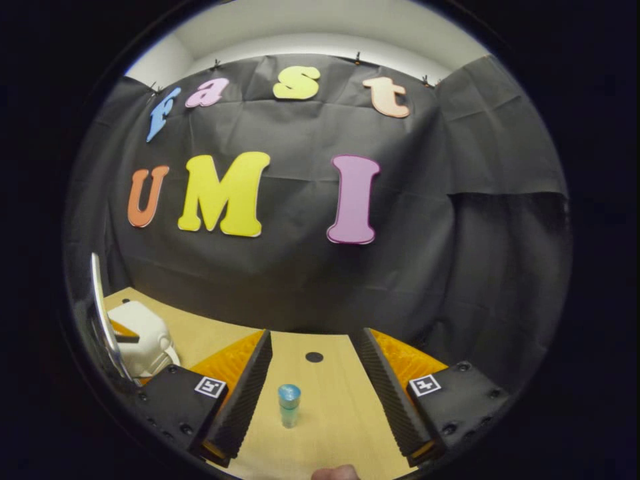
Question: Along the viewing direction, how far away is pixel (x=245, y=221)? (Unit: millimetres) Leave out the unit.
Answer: 714

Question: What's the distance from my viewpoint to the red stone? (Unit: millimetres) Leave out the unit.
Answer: Can't see any red stone

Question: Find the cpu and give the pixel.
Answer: Not in this picture

